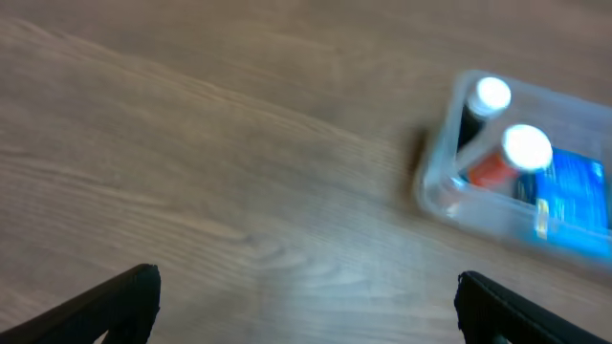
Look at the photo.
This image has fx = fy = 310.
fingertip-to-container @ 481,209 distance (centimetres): 27
